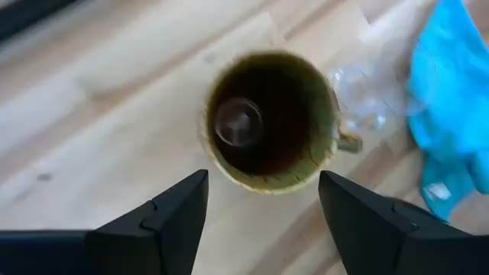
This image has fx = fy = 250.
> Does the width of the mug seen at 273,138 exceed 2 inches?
Yes
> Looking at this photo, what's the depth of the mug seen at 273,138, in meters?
0.276 meters
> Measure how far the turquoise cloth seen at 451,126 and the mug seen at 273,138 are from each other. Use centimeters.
25.9 centimeters
